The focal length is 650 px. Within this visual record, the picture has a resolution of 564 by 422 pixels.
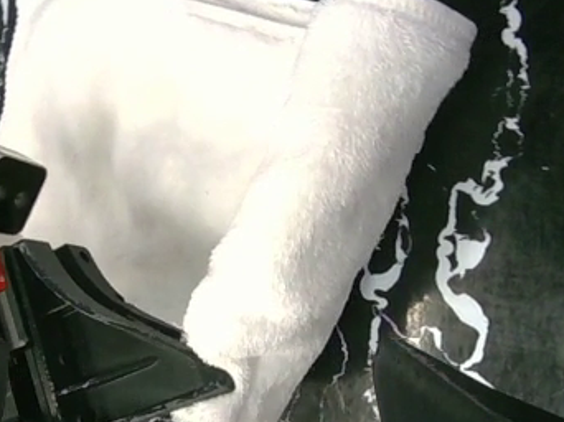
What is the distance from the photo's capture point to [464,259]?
0.314m

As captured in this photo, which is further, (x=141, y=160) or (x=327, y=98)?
(x=141, y=160)

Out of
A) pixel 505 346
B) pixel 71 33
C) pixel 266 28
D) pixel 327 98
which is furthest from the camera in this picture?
pixel 71 33

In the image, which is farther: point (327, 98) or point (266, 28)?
point (266, 28)

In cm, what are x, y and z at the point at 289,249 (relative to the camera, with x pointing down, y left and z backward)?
(1.5, -0.2, -25.0)

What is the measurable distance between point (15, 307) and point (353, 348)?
175 millimetres

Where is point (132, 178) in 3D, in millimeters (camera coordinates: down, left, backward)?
(-20, 92, -391)

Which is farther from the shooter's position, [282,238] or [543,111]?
[543,111]

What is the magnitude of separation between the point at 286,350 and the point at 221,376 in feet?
0.099

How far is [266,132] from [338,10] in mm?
90

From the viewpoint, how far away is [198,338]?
0.272 m

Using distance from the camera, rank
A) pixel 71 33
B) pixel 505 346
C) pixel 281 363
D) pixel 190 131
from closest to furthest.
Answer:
pixel 281 363
pixel 505 346
pixel 190 131
pixel 71 33

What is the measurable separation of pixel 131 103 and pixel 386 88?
0.185 m

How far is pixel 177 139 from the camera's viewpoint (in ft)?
1.200

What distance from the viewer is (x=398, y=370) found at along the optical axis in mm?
134

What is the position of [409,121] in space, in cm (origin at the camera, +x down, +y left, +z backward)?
(-3.4, -4.8, -26.1)

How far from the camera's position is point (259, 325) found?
0.263 metres

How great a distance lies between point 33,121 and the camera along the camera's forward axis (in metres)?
0.434

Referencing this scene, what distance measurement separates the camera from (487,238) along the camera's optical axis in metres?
0.308

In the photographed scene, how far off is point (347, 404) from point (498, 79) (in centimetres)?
17.9

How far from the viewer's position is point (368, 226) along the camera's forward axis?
275mm

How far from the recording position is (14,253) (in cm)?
29.2

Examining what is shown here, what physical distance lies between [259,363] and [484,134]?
0.144 m
